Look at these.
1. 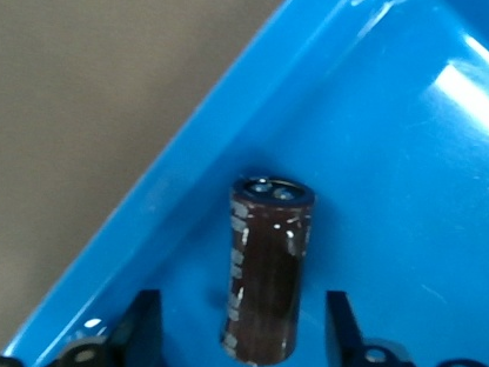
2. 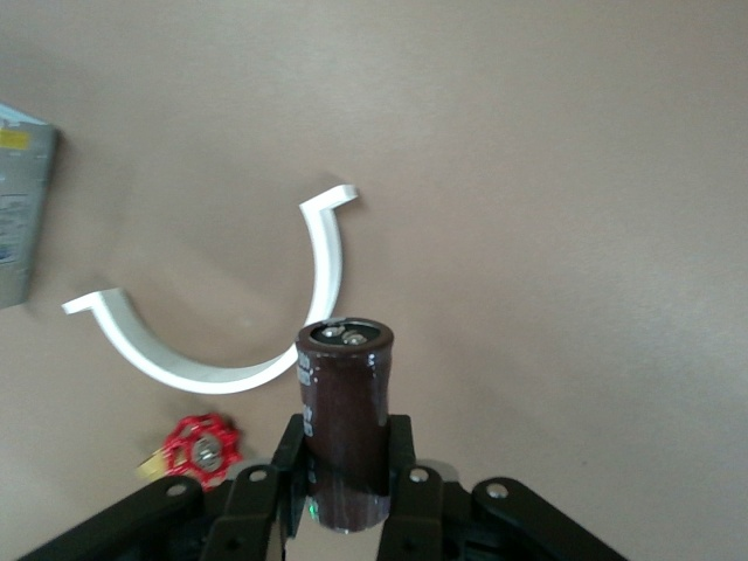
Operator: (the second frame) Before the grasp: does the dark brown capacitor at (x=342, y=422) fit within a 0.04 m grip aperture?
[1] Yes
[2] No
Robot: [1]
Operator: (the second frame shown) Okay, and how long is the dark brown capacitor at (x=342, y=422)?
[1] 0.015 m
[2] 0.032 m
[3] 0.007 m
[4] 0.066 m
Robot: [4]
